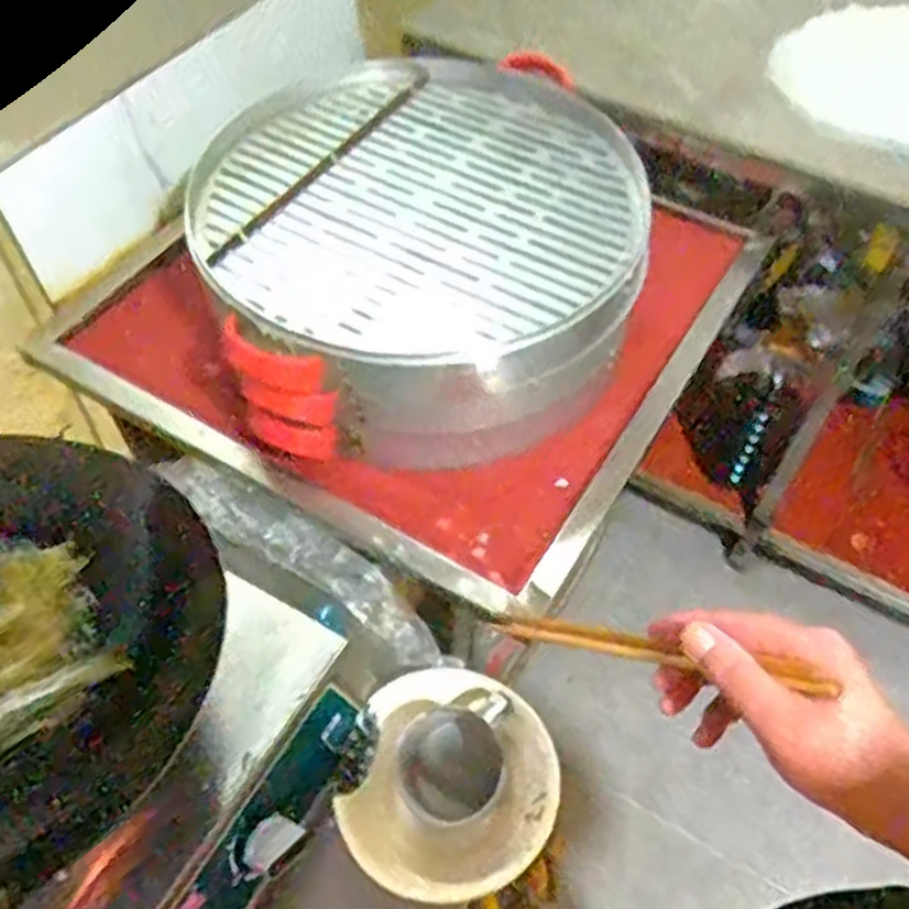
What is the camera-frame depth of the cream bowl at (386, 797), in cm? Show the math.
Edges: (445, 666), (445, 907)
Physical size across the line of sight ≈ 19.0 cm
Apparent size = 907 − 666 = 241 px
Focal length ≈ 880 px
Depth = focal length × physical size ÷ apparent size = 880 × 19.0 ÷ 241 = 69.4 cm
